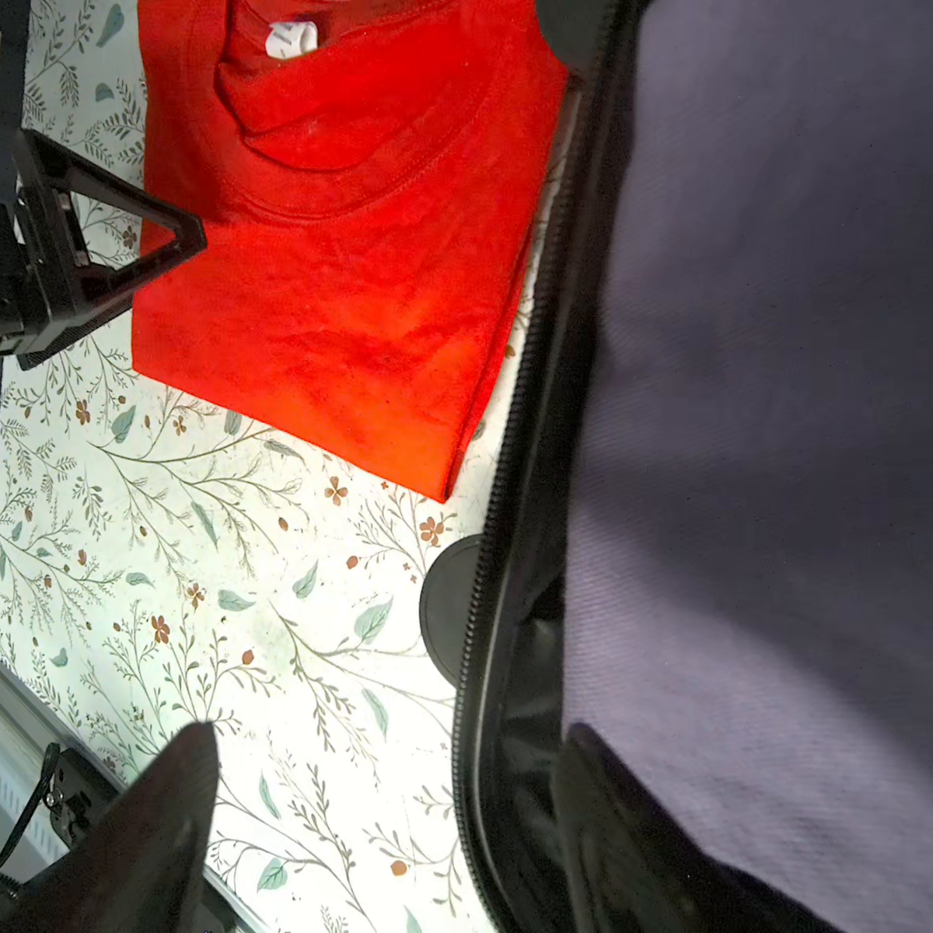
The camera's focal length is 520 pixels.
If you read the photo like a line of English text, does the purple garment located at column 881, row 403 come before or after the middle?
after
Where would you grab the purple garment located at column 881, row 403, its left or right side, to pull it out toward the nearest side edge of the image?
right
